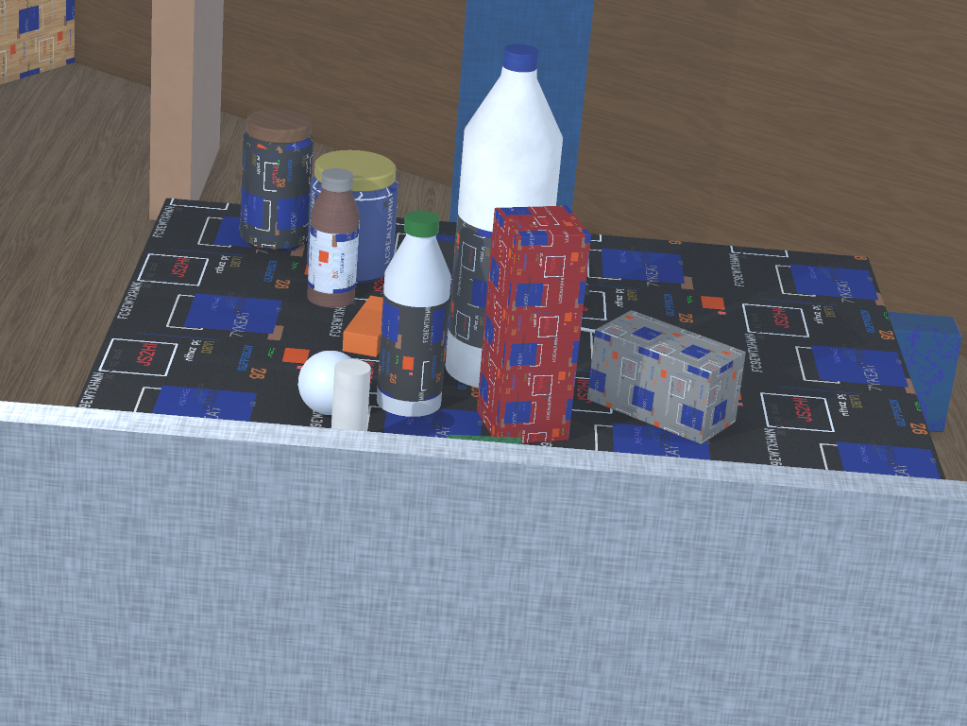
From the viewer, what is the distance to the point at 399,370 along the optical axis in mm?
1870

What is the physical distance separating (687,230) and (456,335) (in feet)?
9.12

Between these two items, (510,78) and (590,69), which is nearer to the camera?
(510,78)

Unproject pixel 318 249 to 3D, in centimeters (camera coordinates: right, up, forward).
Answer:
(-16.0, 11.0, 205.9)

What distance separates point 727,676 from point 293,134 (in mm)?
1187

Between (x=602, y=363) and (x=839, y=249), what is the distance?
8.652 ft

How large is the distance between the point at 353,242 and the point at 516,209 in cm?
28.6

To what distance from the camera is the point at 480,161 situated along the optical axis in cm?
186.3

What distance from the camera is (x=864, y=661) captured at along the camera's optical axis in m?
1.06

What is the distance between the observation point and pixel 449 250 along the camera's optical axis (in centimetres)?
219.9

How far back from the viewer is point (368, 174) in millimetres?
2097

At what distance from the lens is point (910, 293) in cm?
440.7

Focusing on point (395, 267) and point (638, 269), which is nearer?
point (395, 267)

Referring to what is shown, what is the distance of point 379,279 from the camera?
7.061 ft

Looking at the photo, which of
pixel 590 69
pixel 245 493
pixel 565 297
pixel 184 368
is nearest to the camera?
pixel 245 493

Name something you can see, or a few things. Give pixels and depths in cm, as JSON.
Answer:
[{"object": "bottle", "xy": [333, 242], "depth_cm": 205.2}]

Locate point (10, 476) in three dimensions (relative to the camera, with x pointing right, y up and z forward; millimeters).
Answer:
(-228, -55, 1023)

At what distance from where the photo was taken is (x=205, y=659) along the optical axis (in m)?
1.06
